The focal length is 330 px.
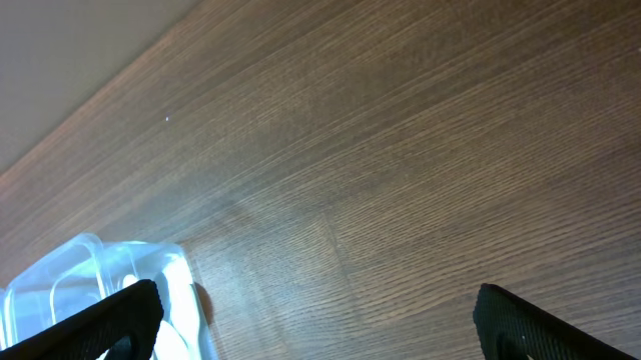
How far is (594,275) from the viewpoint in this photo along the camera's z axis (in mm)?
207

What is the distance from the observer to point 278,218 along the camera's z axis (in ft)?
0.987

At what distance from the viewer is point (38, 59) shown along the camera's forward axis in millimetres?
367

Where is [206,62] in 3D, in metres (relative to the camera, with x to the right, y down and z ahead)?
(-0.123, -0.130, 0.361)

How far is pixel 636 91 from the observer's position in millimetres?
210

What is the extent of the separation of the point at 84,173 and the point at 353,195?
1.205 feet

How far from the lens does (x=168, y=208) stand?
35.6 cm

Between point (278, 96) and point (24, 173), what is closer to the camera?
point (278, 96)

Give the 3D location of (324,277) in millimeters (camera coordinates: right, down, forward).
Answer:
(5, 84, 277)

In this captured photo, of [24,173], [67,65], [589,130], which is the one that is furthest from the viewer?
[24,173]

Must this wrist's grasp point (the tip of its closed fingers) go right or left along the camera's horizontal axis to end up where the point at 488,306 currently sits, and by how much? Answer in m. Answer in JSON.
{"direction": "right", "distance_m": 0.047}

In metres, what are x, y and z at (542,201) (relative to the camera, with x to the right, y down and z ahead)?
(0.155, 0.016, 0.222)

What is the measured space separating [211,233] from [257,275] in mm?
68

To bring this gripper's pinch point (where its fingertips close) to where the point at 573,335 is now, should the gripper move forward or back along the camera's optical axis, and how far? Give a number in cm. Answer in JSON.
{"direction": "back", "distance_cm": 3.1}

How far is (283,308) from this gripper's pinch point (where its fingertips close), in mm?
211

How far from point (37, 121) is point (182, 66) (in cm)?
25.0

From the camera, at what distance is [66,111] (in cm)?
44.7

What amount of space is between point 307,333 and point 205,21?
34.7cm

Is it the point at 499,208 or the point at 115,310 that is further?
the point at 499,208

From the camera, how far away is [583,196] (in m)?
0.214

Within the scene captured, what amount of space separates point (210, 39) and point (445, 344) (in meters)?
0.372

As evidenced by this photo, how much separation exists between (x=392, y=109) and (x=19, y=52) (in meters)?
0.403

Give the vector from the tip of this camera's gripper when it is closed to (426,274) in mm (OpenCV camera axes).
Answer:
(83, 38, 151)

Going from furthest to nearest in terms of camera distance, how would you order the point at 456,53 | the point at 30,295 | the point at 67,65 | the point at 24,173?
the point at 24,173, the point at 67,65, the point at 30,295, the point at 456,53

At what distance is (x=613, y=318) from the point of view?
0.200m

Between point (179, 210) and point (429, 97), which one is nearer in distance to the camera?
point (429, 97)

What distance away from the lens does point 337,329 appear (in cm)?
26.7
